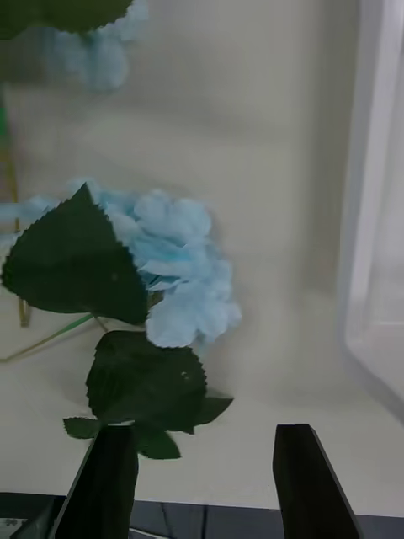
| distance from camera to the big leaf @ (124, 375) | 9.4 inches |
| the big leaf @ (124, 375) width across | 3.4 inches |
